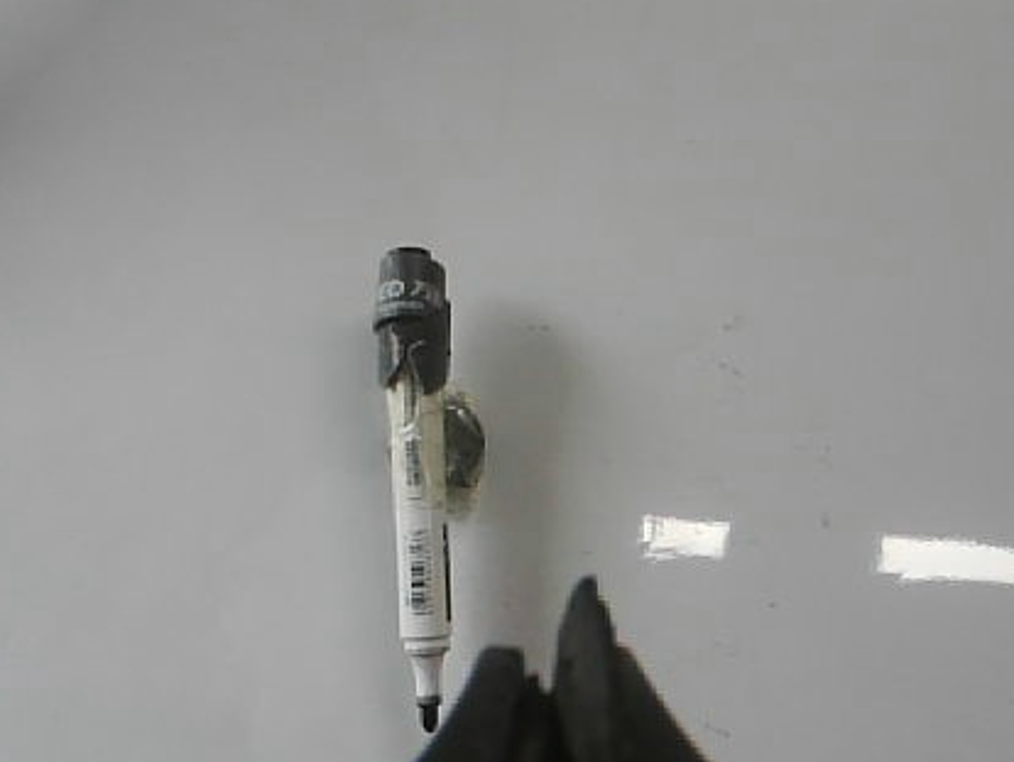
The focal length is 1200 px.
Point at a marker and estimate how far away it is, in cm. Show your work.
Position in the image: (407, 309)
Edge pixels: (411, 248), (411, 672)
Apparent size = 672 − 248 = 424 px
Physical size ≈ 12.1 cm
Depth = focal length × physical size / apparent size = 1200 × 12.1 / 424 = 34.2 cm
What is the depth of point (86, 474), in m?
0.368
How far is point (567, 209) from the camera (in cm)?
38.2
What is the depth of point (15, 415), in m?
0.371
